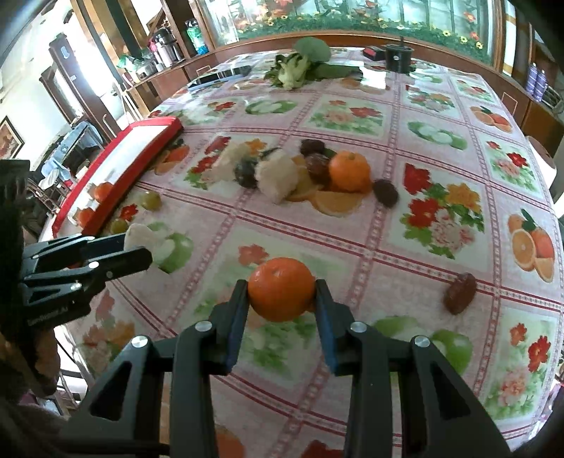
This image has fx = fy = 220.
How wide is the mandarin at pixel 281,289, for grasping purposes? I'd put it at 3.3 centimetres.
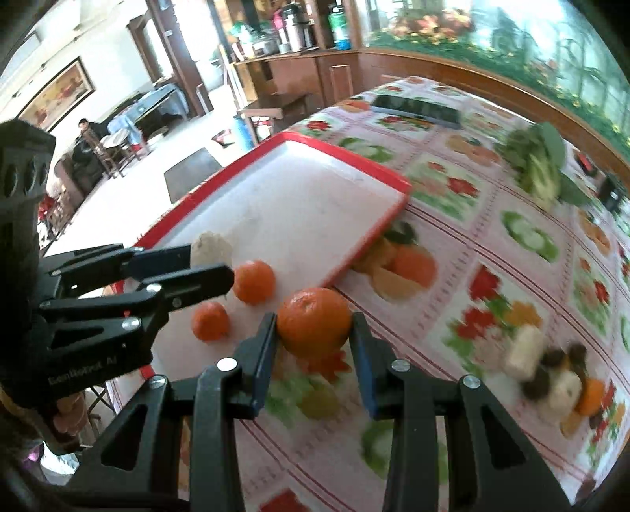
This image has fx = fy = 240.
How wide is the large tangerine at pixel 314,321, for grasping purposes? I'd put it at 3.3 centimetres.
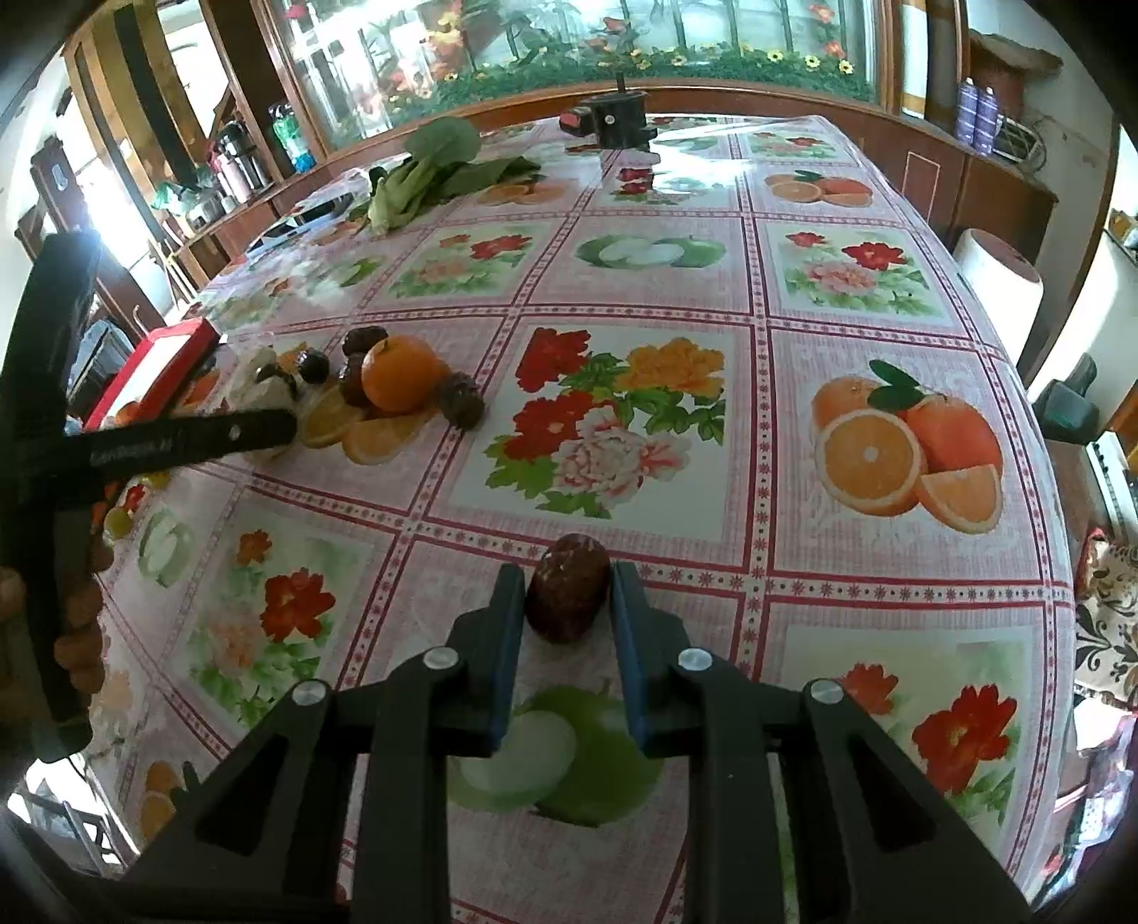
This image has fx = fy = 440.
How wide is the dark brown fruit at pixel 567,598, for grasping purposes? I'd put it at 2.0 centimetres.
